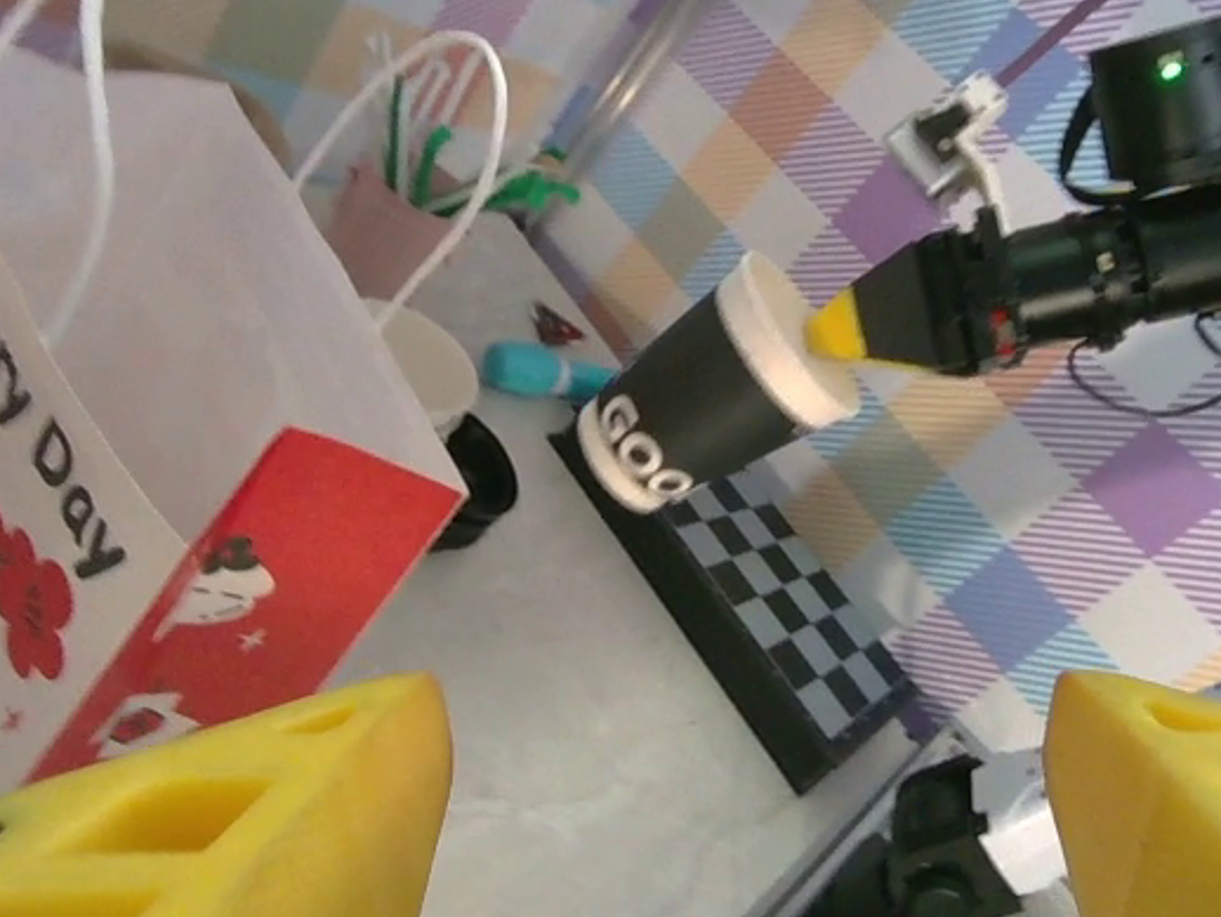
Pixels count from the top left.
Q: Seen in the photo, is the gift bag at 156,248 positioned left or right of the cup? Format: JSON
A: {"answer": "left"}
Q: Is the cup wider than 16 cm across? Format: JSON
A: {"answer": false}
